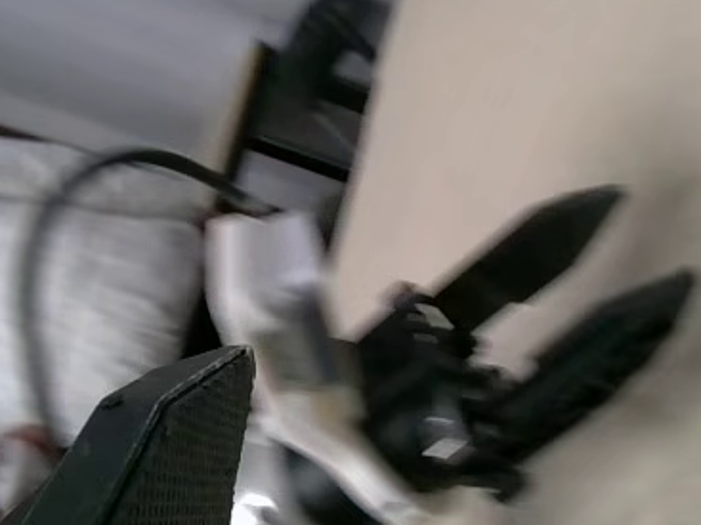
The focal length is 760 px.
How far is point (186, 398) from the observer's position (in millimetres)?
81

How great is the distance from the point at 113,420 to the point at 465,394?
0.155 metres

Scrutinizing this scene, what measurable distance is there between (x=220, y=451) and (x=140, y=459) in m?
0.021

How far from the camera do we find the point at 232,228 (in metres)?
0.228

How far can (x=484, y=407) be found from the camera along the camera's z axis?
0.215 metres

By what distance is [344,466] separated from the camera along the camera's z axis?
0.220 metres

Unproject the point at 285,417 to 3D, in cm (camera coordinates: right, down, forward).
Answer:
(-1.8, 4.4, 21.5)

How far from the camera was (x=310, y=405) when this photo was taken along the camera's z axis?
8.43 inches

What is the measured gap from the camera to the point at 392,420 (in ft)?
0.728

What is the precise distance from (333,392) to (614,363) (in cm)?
7.9

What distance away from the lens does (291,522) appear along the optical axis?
0.793ft

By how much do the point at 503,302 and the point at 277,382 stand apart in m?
0.081

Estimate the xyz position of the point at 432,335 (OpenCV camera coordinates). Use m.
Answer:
(0.026, 0.023, 0.233)

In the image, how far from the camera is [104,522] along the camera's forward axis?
0.063 meters

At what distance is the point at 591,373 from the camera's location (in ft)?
0.645

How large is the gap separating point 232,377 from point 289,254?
127mm

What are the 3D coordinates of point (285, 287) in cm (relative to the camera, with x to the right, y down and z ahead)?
(-1.8, 0.7, 21.2)
